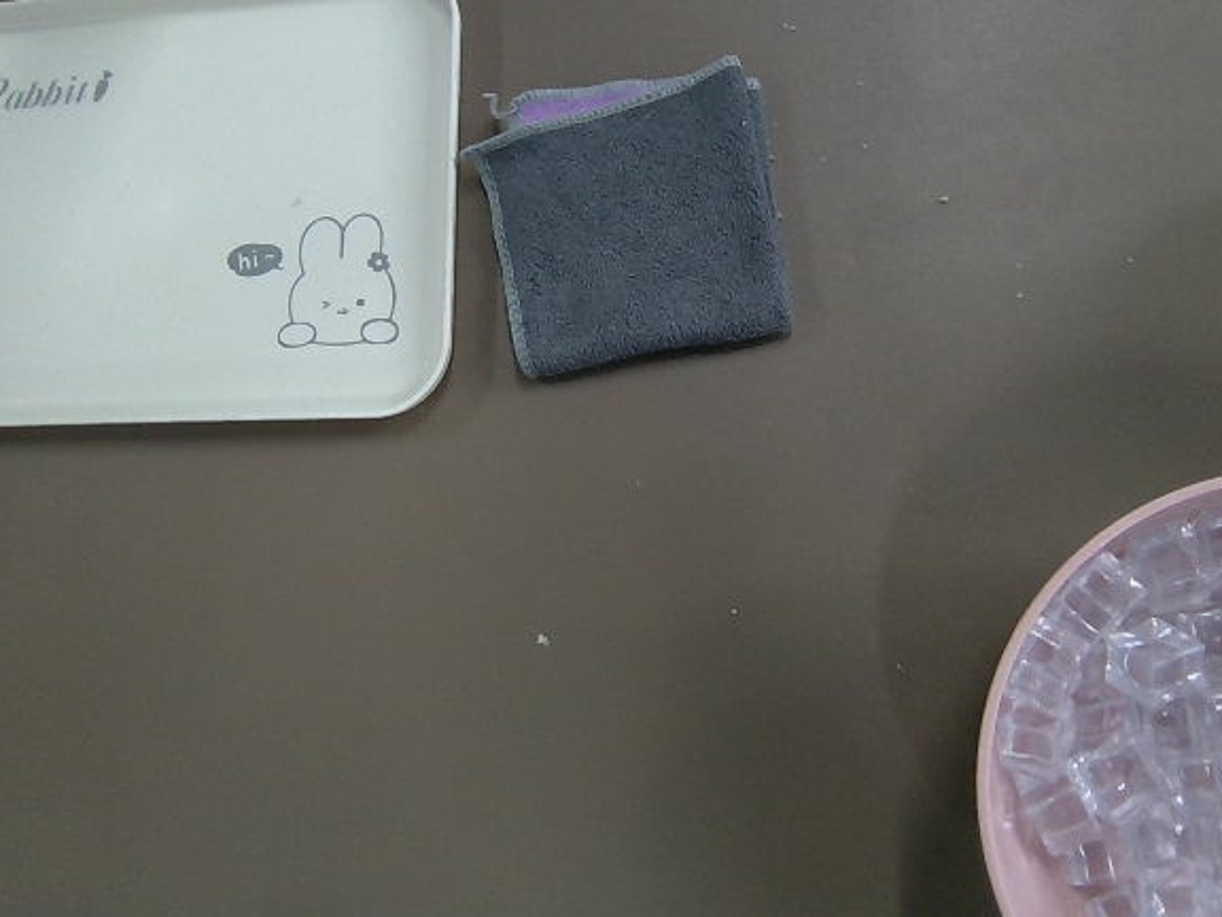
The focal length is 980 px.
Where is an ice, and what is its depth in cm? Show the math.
Location: (1153, 656)
Edge pixels: (1108, 661), (1201, 661)
Size in the image = 1201 − 1108 = 93 px
Physical size ≈ 3.0 cm
Depth = focal length × physical size / size in the image = 980 × 3.0 / 93 = 31.6 cm
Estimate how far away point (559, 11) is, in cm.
46.5
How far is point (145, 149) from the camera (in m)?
0.49
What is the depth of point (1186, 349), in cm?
39.9
